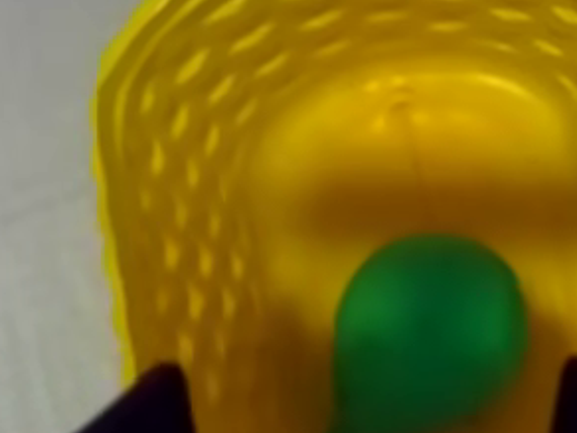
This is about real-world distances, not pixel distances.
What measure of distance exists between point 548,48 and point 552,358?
118 mm

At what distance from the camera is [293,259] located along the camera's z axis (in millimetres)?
295

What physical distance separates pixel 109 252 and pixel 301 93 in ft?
0.417

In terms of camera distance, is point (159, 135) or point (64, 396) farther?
point (64, 396)

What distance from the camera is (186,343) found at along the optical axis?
226 mm

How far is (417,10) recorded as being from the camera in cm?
26.7

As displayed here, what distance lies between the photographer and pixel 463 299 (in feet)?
0.743

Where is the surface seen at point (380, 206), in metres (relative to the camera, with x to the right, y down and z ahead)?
(0.035, -0.004, 0.295)

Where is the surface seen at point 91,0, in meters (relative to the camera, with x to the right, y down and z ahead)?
(-0.091, -0.096, 0.331)

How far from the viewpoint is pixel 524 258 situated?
283mm

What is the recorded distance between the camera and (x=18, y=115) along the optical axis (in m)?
0.325

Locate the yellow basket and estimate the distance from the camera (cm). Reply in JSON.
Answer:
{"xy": [163, 139], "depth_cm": 23.8}

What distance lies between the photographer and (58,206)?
1.032ft

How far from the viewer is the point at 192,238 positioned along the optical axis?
248mm

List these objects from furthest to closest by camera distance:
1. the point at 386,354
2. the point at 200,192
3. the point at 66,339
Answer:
the point at 66,339
the point at 200,192
the point at 386,354

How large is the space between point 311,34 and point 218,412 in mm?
131

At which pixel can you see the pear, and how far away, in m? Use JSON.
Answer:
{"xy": [425, 337], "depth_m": 0.226}

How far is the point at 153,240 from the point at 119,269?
0.098 ft

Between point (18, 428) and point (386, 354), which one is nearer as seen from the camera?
point (386, 354)
